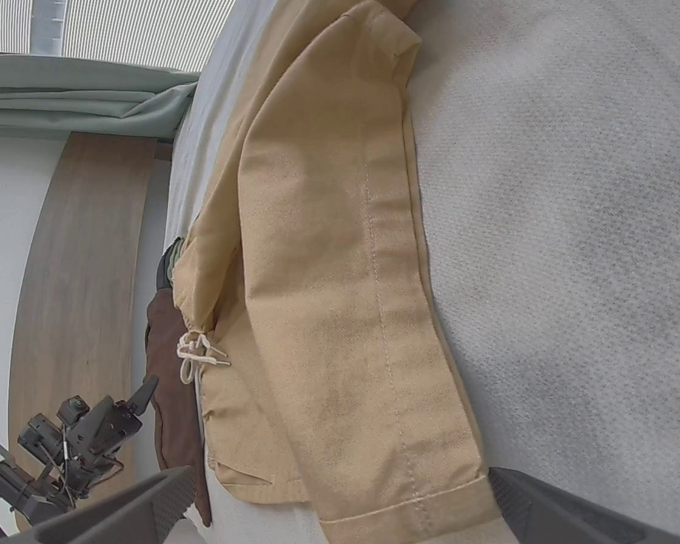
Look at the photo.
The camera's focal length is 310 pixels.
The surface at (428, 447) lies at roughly 3.5 inches from the camera.
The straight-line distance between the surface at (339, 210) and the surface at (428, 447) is 4.0 inches.
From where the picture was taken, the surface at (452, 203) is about 4.8 inches away.
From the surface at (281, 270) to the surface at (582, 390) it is 4.6 inches.
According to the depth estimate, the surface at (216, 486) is 13.7 inches from the camera.
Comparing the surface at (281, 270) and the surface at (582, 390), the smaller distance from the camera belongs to the surface at (582, 390).
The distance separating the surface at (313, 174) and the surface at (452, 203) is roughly 2.5 inches.
